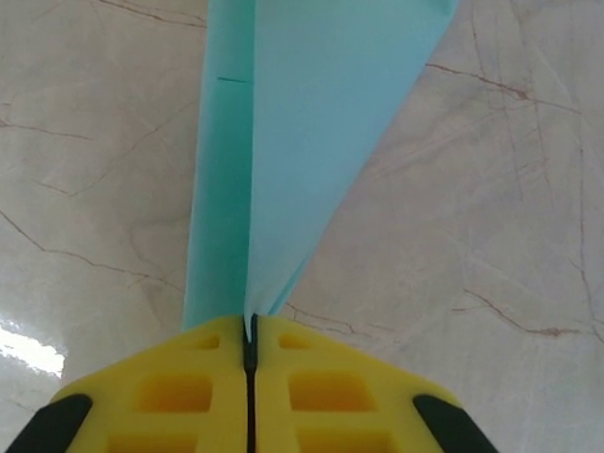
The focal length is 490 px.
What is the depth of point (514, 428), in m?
0.110
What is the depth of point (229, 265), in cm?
10.1
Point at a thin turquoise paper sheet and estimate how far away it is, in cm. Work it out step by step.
Position in the image: (329, 23)
Edges: (209, 29), (397, 110)
Apparent span = sqrt((397 - 209)**2 + (110 - 29)**2) = 205 px
True span ~ 4.3 cm
Distance from the camera = focal length * true span / apparent span = 490 * 4.3 / 205 = 10.3 cm
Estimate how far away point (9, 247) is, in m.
0.096
